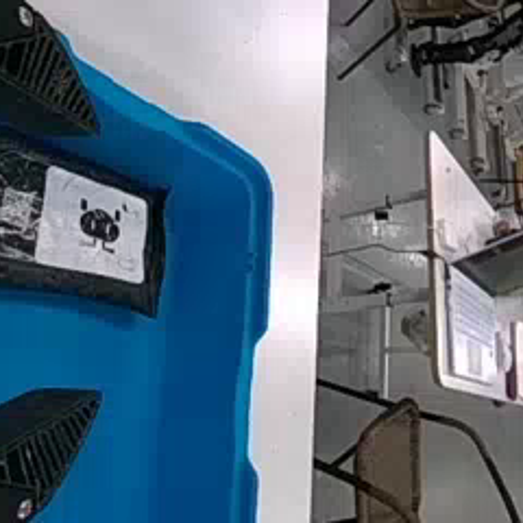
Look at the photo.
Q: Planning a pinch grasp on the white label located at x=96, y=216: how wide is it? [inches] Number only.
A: 2.5
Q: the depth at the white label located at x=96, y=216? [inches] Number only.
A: 10.7
